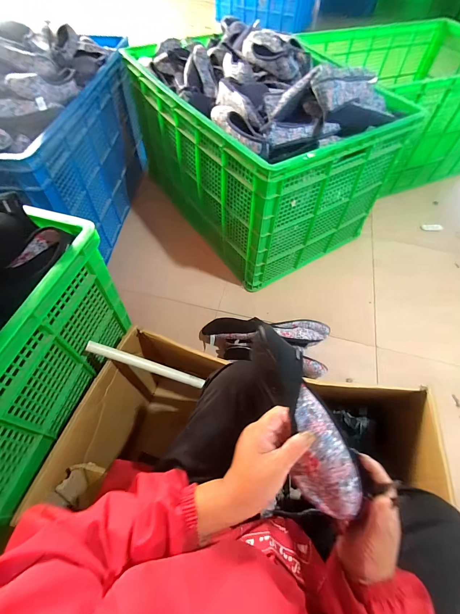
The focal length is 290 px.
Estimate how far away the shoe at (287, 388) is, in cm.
38.3
